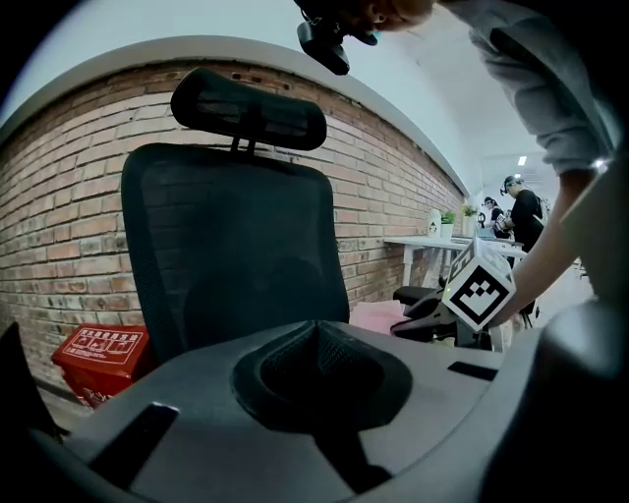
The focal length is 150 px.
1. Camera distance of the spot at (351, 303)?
As far as I can tell, the spot at (351, 303) is 0.694 meters from the camera.
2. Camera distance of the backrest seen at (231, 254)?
As far as I can tell, the backrest seen at (231, 254) is 0.279 meters from the camera.
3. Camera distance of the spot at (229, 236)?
As far as I can tell, the spot at (229, 236) is 0.287 meters from the camera.
